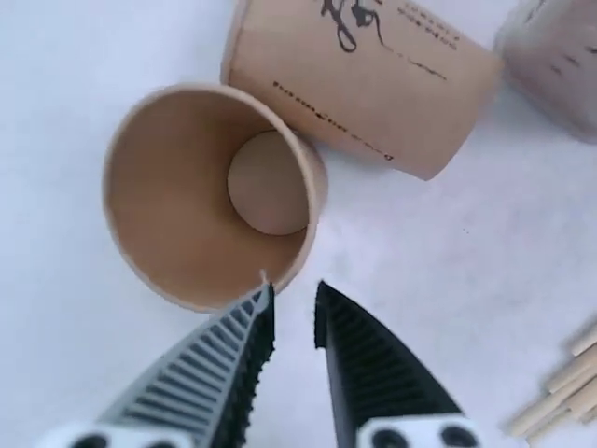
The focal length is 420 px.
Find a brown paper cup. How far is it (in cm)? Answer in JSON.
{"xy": [376, 78], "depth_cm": 13.9}
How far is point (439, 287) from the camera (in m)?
0.206
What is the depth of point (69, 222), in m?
0.235
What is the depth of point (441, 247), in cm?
20.3
